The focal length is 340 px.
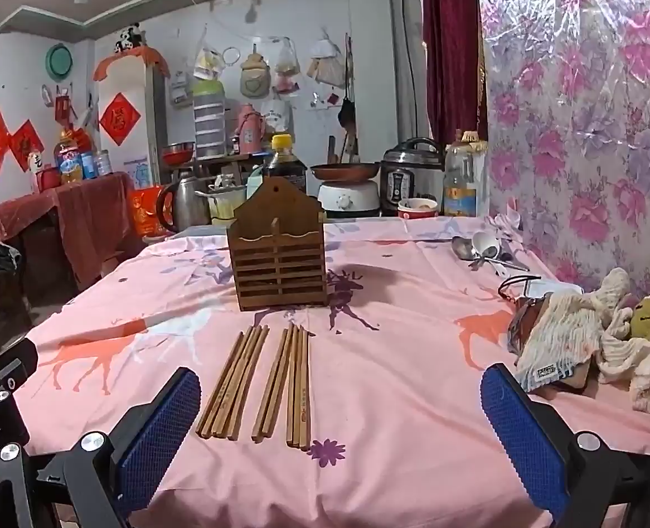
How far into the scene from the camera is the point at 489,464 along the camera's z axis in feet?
0.723

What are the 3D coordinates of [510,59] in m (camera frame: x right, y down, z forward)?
(0.433, -0.493, 0.623)

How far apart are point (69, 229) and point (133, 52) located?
159.8cm

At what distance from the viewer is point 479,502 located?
7.57 inches

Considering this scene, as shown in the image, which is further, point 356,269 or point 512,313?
point 356,269

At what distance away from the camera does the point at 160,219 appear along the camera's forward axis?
122.4 centimetres

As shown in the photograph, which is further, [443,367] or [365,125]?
[365,125]

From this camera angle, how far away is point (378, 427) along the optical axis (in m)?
0.283

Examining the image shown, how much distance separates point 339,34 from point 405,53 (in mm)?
554

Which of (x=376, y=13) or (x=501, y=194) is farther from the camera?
(x=376, y=13)

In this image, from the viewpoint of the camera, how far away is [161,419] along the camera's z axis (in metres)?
0.082

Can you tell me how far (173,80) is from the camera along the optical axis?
2432 mm

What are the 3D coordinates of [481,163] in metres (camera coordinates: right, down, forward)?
(0.457, -0.301, 0.907)

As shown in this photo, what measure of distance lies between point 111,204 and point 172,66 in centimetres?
139.2

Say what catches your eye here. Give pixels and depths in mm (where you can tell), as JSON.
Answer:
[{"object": "pink deer-print tablecloth", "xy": [397, 361], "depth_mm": 378}, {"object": "flowered wall", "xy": [648, 138]}, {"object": "slatted wooden utensil holder", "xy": [279, 255], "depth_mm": 510}]

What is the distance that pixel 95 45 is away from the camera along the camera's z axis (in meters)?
2.281

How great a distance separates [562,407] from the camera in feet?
0.827

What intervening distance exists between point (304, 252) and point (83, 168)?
2003 millimetres
